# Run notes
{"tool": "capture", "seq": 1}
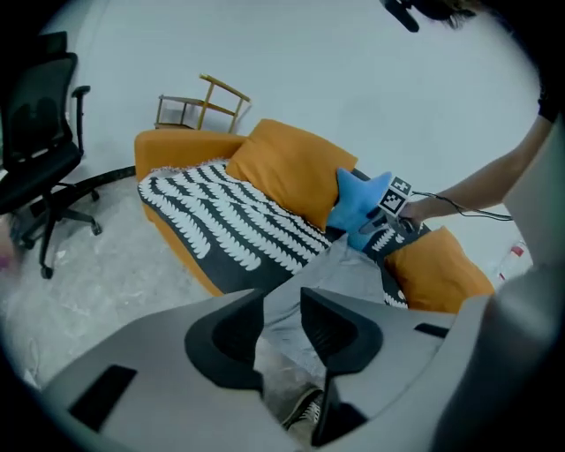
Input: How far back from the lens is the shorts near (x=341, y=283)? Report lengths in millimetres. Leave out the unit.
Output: 347
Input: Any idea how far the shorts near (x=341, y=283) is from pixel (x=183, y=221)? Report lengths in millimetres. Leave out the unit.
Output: 467
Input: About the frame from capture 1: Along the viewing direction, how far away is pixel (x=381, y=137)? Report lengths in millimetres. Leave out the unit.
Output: 522
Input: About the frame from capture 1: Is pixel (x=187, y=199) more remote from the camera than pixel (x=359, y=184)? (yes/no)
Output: no
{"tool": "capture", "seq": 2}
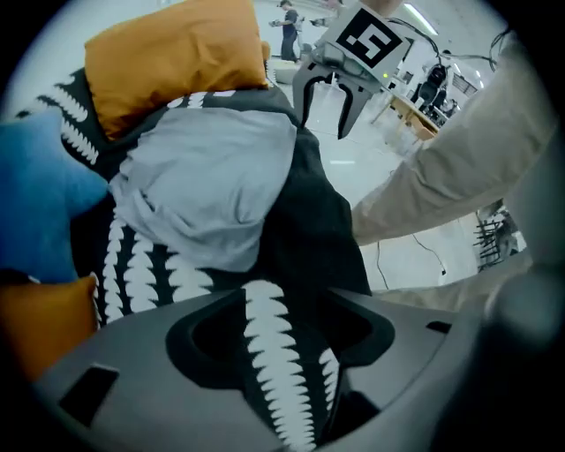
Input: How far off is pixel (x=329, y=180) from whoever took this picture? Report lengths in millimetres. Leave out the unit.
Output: 826
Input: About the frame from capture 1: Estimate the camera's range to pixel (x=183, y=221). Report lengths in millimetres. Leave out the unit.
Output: 311
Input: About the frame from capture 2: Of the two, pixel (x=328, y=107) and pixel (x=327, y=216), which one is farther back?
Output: pixel (x=328, y=107)
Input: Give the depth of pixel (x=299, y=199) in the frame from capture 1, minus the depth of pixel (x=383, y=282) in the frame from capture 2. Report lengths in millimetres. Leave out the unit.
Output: -214
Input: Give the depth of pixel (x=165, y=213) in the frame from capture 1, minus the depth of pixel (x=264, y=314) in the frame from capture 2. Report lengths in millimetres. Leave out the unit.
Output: 146
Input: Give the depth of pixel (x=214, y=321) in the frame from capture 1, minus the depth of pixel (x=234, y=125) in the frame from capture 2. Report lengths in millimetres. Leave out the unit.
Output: -145
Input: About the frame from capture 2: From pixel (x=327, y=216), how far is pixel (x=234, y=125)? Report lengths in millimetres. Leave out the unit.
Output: 225
